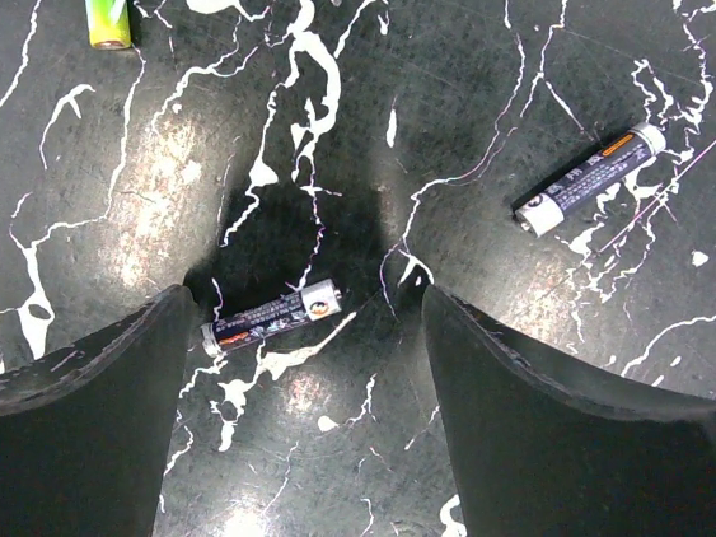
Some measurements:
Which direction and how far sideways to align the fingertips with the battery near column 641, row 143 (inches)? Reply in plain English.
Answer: The lateral move that lines the hand up with the battery near column 641, row 143 is 3.6 inches to the right.
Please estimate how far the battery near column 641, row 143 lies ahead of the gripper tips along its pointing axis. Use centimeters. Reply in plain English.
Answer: The axial distance from the jaws to the battery near column 641, row 143 is 2.4 centimeters.
